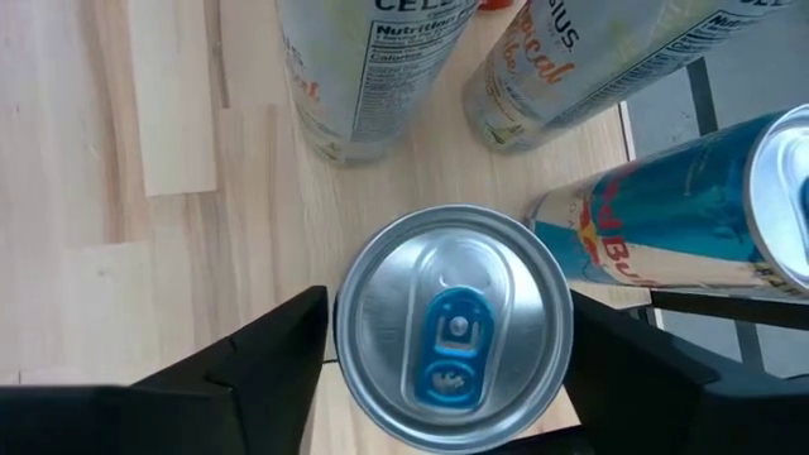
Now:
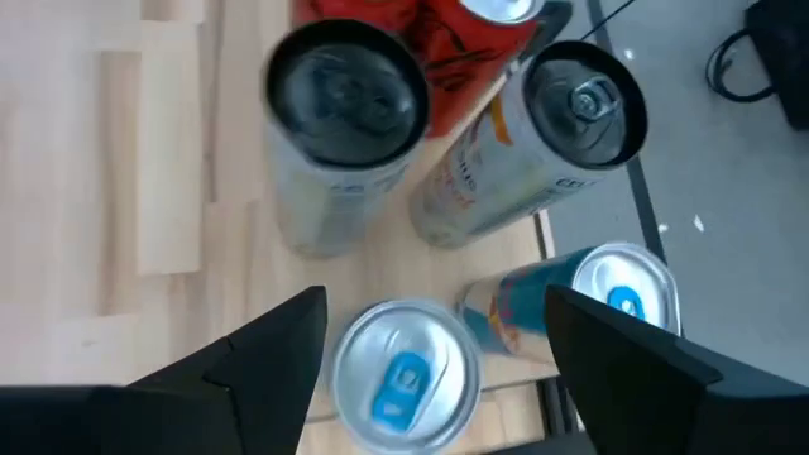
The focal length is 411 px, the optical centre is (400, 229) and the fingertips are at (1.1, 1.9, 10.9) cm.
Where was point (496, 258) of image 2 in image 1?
[572, 163]
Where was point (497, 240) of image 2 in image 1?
[574, 139]
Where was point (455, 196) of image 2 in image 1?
[539, 65]
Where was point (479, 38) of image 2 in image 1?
out of view
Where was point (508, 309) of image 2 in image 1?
[612, 217]
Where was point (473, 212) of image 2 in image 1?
[566, 86]
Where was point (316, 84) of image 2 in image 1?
out of view
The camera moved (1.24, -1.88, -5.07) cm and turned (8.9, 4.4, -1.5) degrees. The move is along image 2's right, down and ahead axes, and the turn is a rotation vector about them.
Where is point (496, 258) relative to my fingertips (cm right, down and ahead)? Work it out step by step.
Same point in image 1: (572, 163)
Lens distortion: small
With the camera's turn undone = (572, 163) rotated by (-8.9, -4.4, 1.5) degrees = (535, 232)
Shift in x = 535 - 496 = 39 px
Pixels from centre = 535 - 400 = 135 px
Depth = (focal length · move right - pixels from centre · move ahead) / shift = (411 · 1.24 - 135 · (-5.07)) / 39 = (509.64 - (-684.45)) / 39 = 1194.09 / 39 = 30.6 cm
Right of the camera = (x - centre x) · depth / focal length = (496 - 400) · 30.6 / 411 = 7.1 cm
Down from the camera = (y - centre y) · depth / focal length = (258 - 229) · 30.6 / 411 = 2.2 cm
From the fingertips = (right, down, depth) - fingertips = (7.1, 2.2, 30.6) - (1.1, 1.9, 10.9) = (6.0, 0.3, 19.7) cm
Between the fingers? no
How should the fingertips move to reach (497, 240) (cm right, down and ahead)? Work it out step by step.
Same point in image 1: (574, 139)
Lens distortion: small
With the camera's turn undone = (574, 139) rotated by (-8.9, -4.4, 1.5) degrees = (536, 210)
Shift in x = 536 - 497 = 39 px
Pixels from centre = 536 - 400 = 136 px
Depth = (focal length · move right - pixels from centre · move ahead) / shift = (411 · 1.24 - 136 · (-5.07)) / 39 = (509.64 - (-689.52)) / 39 = 1199.16 / 39 = 30.7 cm
Right of the camera = (x - centre x) · depth / focal length = (497 - 400) · 30.7 / 411 = 7.2 cm
Down from the camera = (y - centre y) · depth / focal length = (240 - 229) · 30.7 / 411 = 0.8 cm
From the fingertips = (right, down, depth) - fingertips = (7.2, 0.8, 30.7) - (1.1, 1.9, 10.9) = (6.1, -1.1, 19.8) cm
Between the fingers? no
